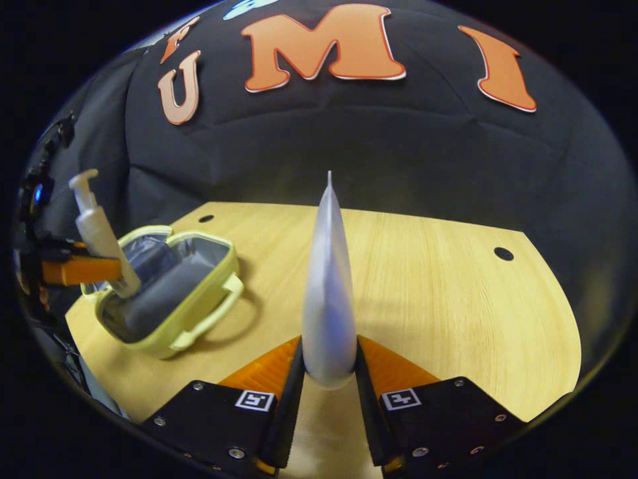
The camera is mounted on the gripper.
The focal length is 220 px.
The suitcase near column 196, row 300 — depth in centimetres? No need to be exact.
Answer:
Estimated at 24 cm.
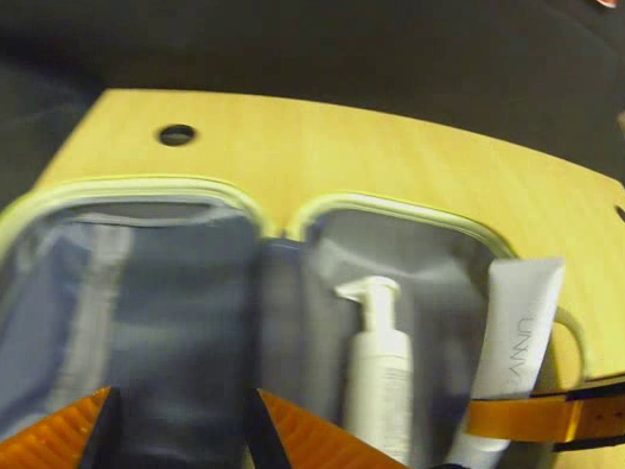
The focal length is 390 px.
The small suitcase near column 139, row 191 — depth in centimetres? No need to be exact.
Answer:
Estimated at 31 cm.
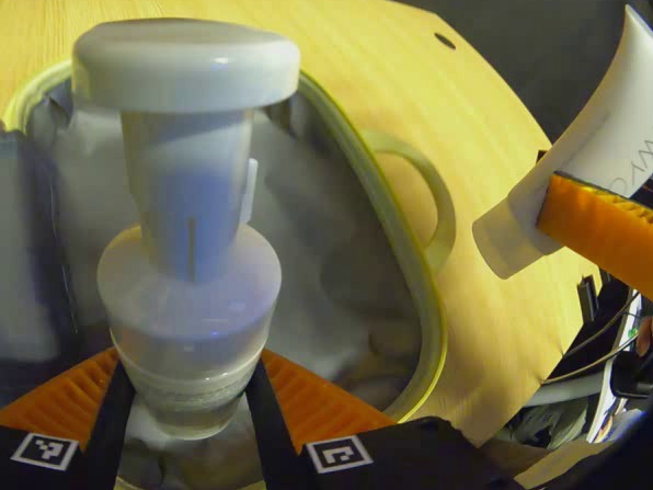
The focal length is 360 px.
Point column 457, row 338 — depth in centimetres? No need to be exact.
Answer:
Estimated at 29 cm.
